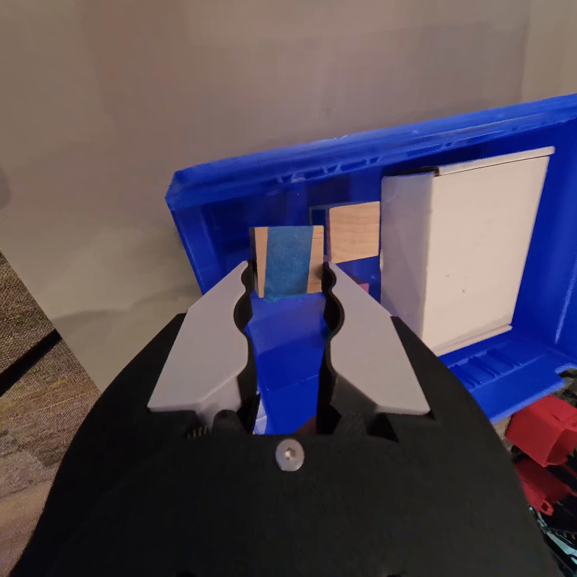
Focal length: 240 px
How far back from the lens is point 379,348 in m?
Answer: 0.079 m.
Is point 267,77 more than 0.4 m from where the picture was taken? (Y/N)
Answer: N.
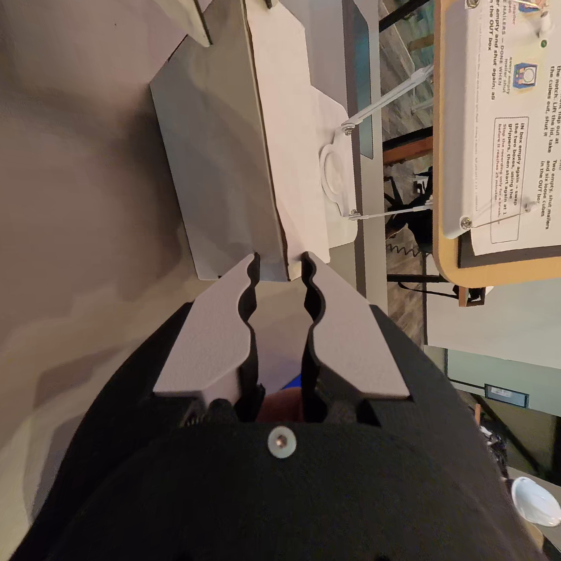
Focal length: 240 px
How far back from the lens is point 363,351 in m?
Answer: 0.075 m.
Is point 352,256 more than 1 m from where the picture was taken? (Y/N)
Answer: N.
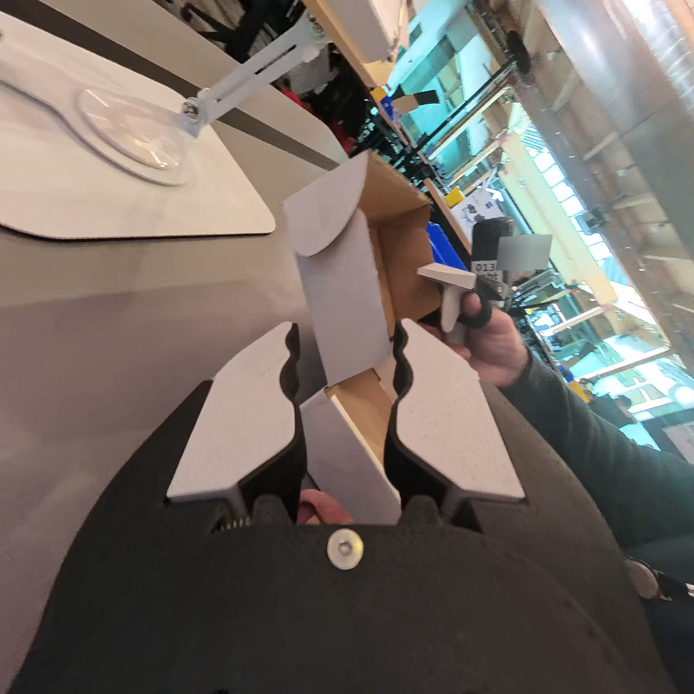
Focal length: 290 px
How far back from the lens is point 335,80 in m?
Answer: 2.732 m.
Is point 677,573 more than 0.15 m from where the picture was taken? (Y/N)
Answer: Y.
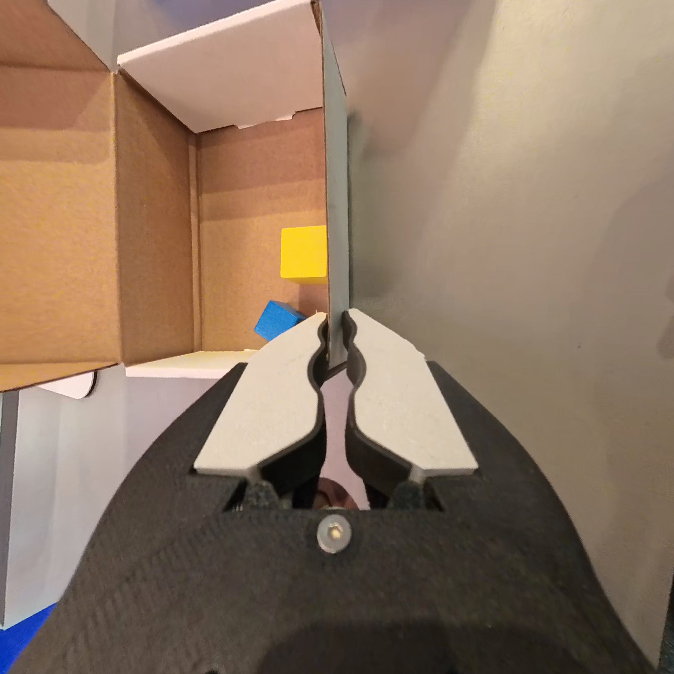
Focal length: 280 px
How far back from the lens is point 345,66 in m?
Answer: 0.168 m.
Is point 385,60 more than 0.08 m from where the picture was taken? (Y/N)
Answer: Y.
